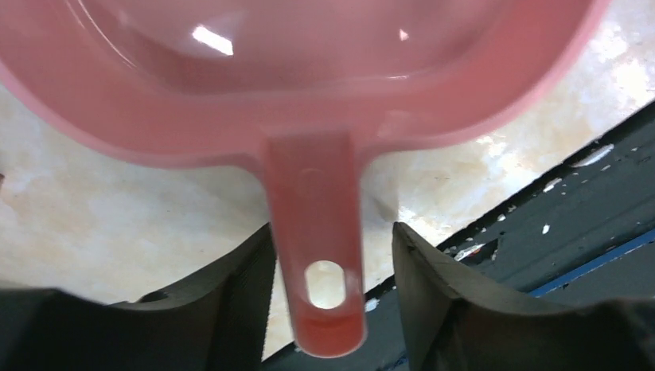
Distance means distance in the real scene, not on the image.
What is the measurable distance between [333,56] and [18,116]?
0.11m

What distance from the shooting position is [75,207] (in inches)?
5.55

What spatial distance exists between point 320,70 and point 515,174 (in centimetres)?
8.9

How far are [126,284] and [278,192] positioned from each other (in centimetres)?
11.5

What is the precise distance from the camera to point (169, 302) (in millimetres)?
65

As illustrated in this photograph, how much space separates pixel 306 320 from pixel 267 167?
61 millimetres

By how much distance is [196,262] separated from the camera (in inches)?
6.45

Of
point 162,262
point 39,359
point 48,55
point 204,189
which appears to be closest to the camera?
point 39,359

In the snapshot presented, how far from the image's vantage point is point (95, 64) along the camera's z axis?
0.320 ft

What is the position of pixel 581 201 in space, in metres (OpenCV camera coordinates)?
(0.110, 0.007, 0.145)

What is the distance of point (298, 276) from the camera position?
0.414 ft

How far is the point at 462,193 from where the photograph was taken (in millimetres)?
143

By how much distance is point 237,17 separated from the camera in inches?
3.93

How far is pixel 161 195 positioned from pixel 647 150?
192 mm

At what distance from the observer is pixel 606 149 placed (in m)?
0.13

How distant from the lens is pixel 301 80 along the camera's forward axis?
0.11m

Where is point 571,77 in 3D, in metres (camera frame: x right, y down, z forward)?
(0.082, -0.036, 0.113)

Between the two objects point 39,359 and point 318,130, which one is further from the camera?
point 318,130

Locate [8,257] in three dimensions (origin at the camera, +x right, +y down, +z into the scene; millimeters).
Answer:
(-145, 33, 158)

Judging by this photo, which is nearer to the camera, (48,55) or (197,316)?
(197,316)

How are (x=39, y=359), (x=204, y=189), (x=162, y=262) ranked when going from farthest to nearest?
(x=162, y=262), (x=204, y=189), (x=39, y=359)

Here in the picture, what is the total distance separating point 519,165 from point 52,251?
0.674 ft

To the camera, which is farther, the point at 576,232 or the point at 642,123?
the point at 576,232
